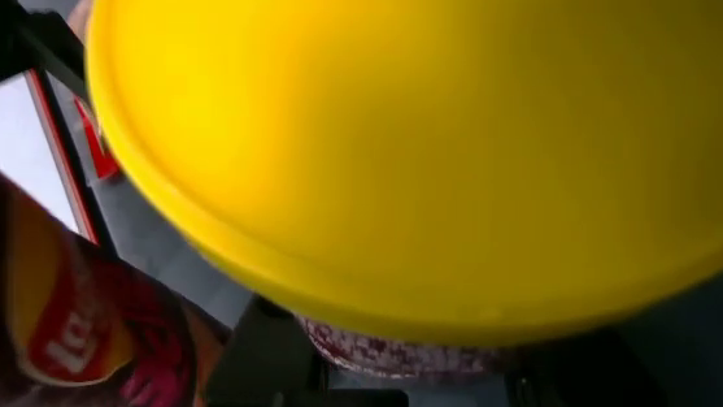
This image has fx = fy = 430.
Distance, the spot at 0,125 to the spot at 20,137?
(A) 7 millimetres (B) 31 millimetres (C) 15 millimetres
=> (B) 31 millimetres
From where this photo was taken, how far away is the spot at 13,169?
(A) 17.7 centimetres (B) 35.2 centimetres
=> (B) 35.2 centimetres
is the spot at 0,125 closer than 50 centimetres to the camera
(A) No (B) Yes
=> (B) Yes
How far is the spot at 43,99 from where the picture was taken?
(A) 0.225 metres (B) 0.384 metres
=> (B) 0.384 metres
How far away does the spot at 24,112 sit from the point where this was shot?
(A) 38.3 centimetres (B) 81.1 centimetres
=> (A) 38.3 centimetres
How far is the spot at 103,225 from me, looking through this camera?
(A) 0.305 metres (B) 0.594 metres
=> (A) 0.305 metres
